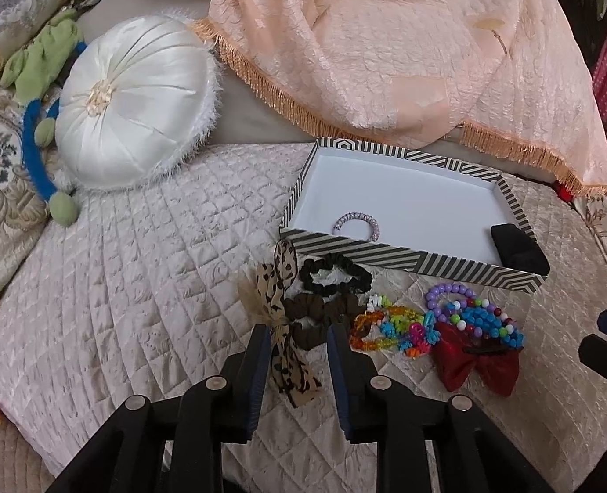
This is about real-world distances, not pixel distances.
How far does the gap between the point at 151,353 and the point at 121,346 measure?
41 millimetres

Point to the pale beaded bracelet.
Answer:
[357,228]

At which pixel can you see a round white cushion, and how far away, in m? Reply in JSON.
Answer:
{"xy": [133, 99], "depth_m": 0.338}

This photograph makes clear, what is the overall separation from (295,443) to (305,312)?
113 millimetres

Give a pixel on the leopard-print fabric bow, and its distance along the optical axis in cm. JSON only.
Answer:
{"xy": [279, 319], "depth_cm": 22.0}

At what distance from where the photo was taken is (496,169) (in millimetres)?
462

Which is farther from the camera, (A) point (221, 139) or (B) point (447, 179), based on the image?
(A) point (221, 139)

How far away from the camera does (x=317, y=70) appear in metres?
0.369

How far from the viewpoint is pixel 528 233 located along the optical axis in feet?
0.922

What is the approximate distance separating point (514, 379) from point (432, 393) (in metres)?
0.088

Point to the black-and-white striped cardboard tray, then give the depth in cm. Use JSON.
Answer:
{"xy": [410, 263], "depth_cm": 26.7}

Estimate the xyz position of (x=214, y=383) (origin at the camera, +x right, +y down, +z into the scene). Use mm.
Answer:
(-28, 42, 73)

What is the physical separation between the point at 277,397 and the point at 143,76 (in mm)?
499

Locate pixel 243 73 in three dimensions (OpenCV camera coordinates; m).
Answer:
(-0.113, -0.336, 0.435)

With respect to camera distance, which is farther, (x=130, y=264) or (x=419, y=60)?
(x=419, y=60)

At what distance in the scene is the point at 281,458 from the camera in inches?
6.17

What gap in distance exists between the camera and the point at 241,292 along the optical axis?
0.262 m

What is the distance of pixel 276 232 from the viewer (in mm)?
324

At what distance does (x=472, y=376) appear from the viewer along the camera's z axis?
0.190m

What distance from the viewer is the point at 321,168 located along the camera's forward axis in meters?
0.414

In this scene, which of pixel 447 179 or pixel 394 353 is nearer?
pixel 394 353
